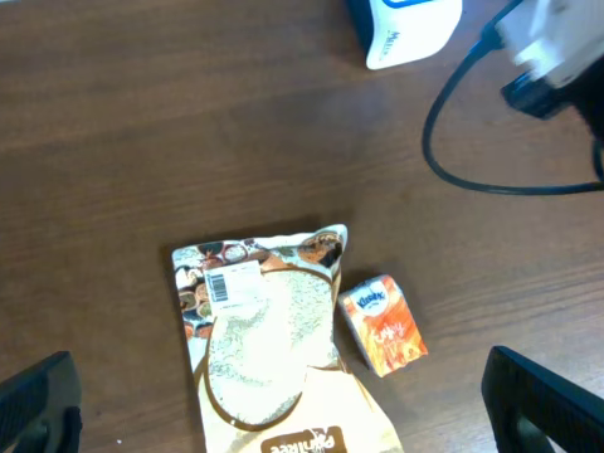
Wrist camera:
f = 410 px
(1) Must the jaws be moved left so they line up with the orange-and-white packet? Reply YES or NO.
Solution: NO.
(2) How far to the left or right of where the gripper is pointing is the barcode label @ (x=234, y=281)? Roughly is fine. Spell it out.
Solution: Four centimetres to the left.
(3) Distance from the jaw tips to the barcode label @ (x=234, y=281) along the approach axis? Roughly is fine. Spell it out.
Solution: Twenty-three centimetres.
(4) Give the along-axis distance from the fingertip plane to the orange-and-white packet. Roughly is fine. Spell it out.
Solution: Twenty-one centimetres.
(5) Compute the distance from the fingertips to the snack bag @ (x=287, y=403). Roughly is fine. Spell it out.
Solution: Twenty-seven centimetres.
